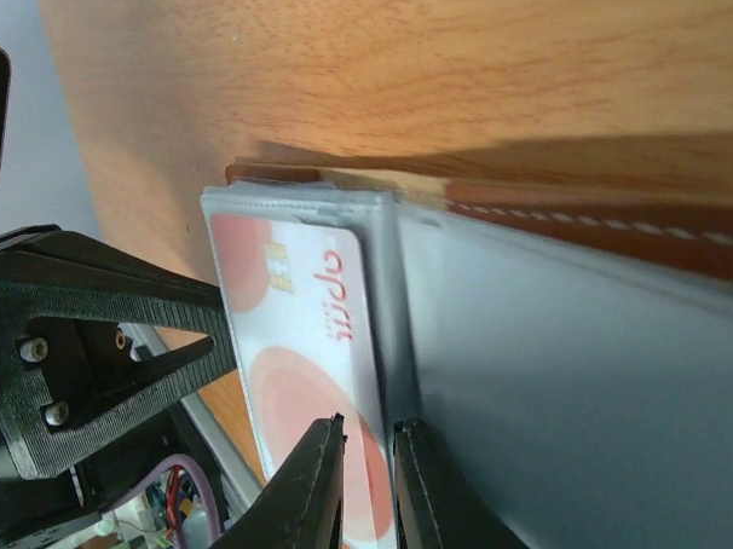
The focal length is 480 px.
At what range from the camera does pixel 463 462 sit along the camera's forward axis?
0.288ft

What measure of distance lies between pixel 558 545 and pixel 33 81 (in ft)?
2.101

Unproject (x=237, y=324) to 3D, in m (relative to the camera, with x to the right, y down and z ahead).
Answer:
(-0.036, 0.014, 0.133)

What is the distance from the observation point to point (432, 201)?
0.081m

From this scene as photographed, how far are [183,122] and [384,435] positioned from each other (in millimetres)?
146

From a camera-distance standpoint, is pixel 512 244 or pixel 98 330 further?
pixel 98 330

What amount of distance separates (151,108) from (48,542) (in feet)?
1.004

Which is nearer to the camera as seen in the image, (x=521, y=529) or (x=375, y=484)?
(x=521, y=529)

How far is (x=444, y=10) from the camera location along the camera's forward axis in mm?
68

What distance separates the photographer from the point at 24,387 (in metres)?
0.134

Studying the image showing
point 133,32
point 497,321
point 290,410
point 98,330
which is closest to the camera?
point 497,321

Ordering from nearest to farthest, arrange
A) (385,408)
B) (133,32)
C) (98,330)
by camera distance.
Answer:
(385,408)
(98,330)
(133,32)

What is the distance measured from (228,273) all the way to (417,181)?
67 mm

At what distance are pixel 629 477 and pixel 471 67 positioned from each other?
6.0cm

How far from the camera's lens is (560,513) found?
73 mm

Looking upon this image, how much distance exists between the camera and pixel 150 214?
0.281 meters

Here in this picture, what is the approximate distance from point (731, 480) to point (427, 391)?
0.047m

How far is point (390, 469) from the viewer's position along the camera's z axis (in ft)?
0.323

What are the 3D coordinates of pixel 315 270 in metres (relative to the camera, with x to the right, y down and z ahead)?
(-0.010, -0.001, 0.096)

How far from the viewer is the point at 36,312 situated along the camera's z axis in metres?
0.128

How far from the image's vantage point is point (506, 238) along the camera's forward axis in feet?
0.220

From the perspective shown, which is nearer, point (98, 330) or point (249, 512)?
point (249, 512)

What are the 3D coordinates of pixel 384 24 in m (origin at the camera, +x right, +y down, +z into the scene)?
(0.003, -0.042, 0.079)
